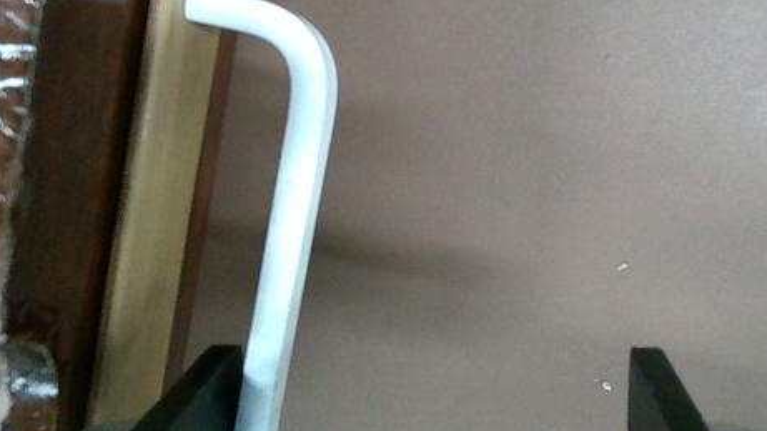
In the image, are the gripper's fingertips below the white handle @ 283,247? yes
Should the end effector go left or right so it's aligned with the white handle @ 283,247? left
